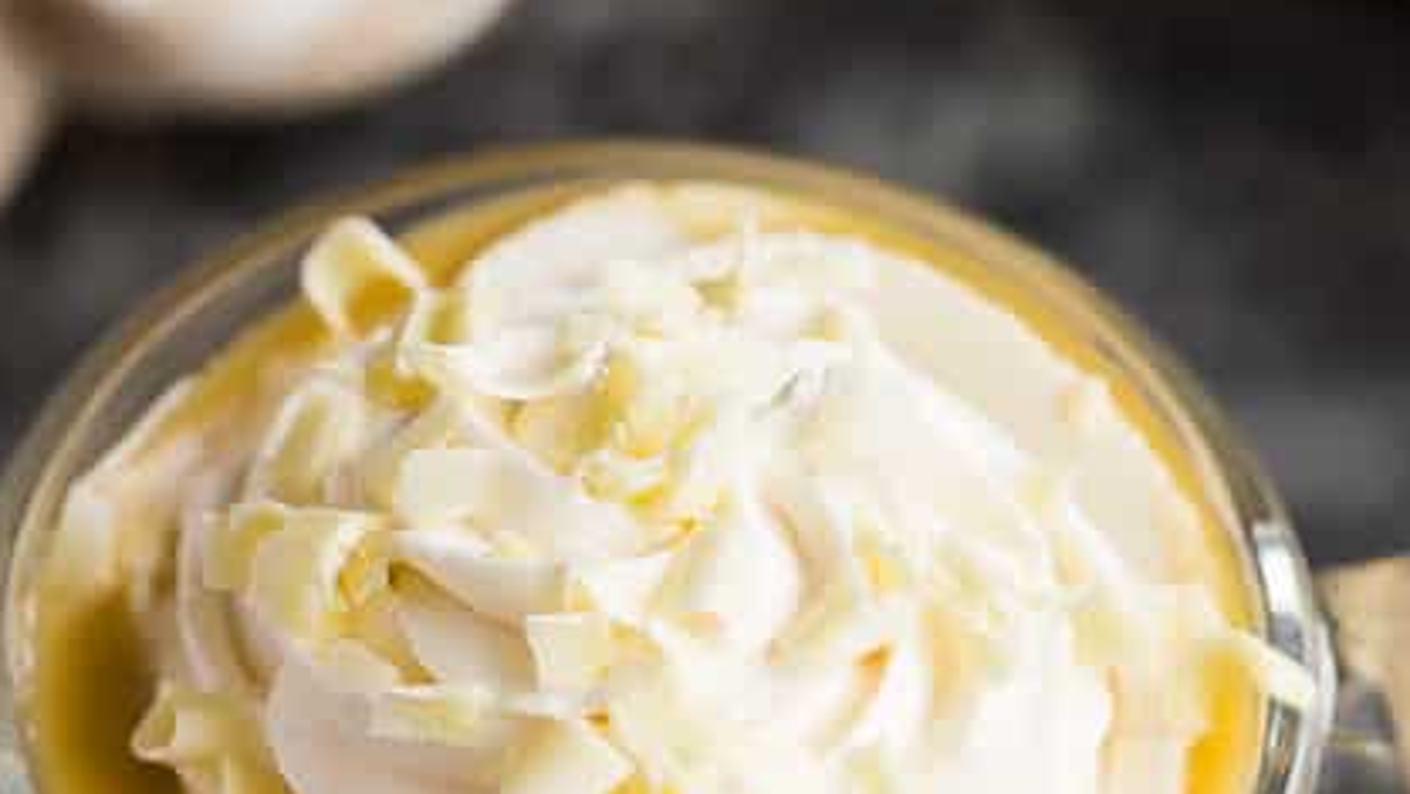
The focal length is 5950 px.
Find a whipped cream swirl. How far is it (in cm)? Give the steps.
Location: (664, 653)
Endpoints: (76, 562), (1262, 663)
Apparent size = √((1262 − 76)² + (663 − 562)²) = 1190 px
True size ≈ 6.9 cm
Distance = focal length × true size ÷ apparent size = 5950 × 6.9 ÷ 1190 = 34.5 cm
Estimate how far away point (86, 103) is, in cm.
53.5
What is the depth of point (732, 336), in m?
0.35
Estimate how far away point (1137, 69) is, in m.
0.54
